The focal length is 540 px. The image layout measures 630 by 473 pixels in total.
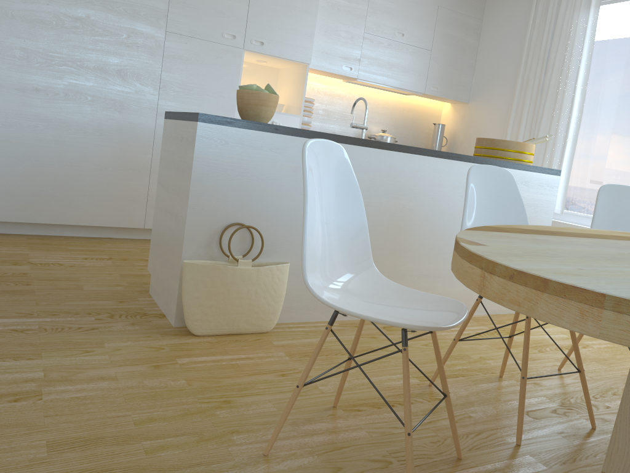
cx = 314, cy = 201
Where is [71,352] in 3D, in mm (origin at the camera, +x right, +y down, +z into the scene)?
(-902, 556, 2013)

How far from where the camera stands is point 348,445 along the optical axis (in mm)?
1644

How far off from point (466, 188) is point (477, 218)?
0.14 metres

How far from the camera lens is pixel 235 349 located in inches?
89.0

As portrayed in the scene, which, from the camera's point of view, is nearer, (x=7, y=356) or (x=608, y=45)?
(x=7, y=356)

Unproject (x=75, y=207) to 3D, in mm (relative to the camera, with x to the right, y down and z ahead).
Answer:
(-1682, 36, 3822)

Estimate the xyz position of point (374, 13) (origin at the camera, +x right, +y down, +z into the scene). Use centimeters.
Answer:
(54, -172, 497)

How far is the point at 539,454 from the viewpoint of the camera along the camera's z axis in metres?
1.75

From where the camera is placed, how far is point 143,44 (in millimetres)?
3871

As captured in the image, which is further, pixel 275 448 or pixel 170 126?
pixel 170 126

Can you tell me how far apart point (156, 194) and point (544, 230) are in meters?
1.98

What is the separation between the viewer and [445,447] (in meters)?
1.71

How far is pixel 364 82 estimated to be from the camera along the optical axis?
5154 mm

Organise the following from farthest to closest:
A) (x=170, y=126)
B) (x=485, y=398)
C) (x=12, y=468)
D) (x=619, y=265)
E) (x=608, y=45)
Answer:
1. (x=608, y=45)
2. (x=170, y=126)
3. (x=485, y=398)
4. (x=12, y=468)
5. (x=619, y=265)

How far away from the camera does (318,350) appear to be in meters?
1.51

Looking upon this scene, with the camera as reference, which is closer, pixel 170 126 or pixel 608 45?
pixel 170 126

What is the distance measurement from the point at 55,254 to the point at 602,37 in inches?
177

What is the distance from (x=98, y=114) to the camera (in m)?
3.80

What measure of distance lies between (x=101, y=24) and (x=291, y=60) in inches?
57.6

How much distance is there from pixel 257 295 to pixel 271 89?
97 centimetres

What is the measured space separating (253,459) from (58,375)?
0.77 m

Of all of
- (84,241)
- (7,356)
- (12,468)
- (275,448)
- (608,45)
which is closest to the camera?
(12,468)

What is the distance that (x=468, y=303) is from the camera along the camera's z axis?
3.28 meters
